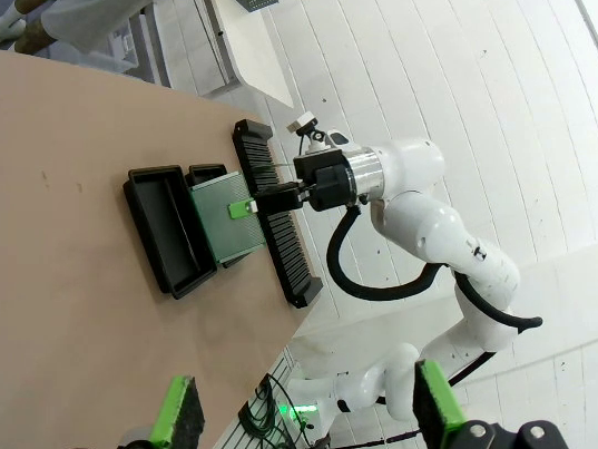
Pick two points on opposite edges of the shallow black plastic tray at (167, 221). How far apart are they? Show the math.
Physical size: about 19.2 cm
Opposite edges: (148, 168), (192, 289)
Size in the image = sqrt((192 - 148)^2 + (289 - 168)^2) = 129 px
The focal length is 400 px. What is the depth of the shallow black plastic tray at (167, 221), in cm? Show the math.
Distance = focal length * physical size / size in the image = 400 * 19.2 / 129 = 59.5 cm
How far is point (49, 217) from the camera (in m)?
0.38
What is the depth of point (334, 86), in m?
2.07
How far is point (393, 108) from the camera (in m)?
2.02
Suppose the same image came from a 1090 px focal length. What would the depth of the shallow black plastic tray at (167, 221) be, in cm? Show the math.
Distance = focal length * physical size / size in the image = 1090 * 19.2 / 129 = 162.2 cm
